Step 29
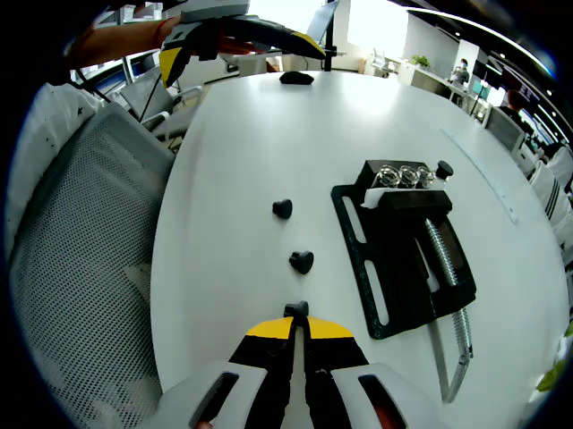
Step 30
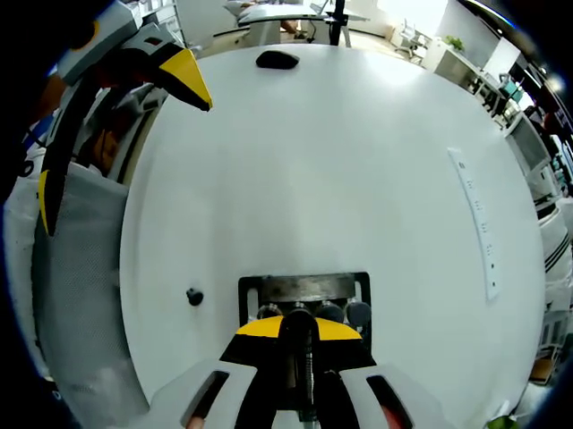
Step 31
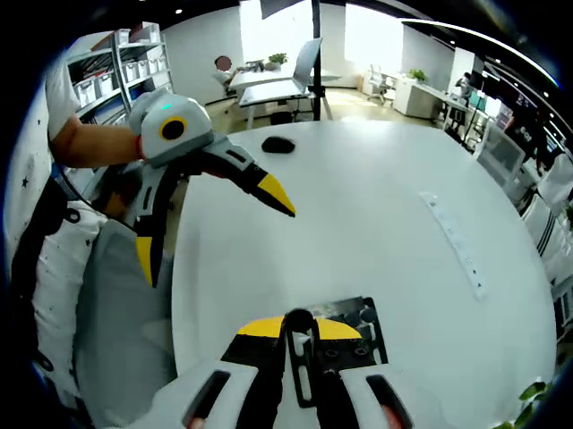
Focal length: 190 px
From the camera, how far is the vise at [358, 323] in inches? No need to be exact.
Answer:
8 inches
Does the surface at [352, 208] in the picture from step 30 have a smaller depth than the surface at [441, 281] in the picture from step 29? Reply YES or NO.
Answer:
NO
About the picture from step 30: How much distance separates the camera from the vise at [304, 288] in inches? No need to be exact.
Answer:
6 inches
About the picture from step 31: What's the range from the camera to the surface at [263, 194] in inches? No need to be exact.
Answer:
7 inches
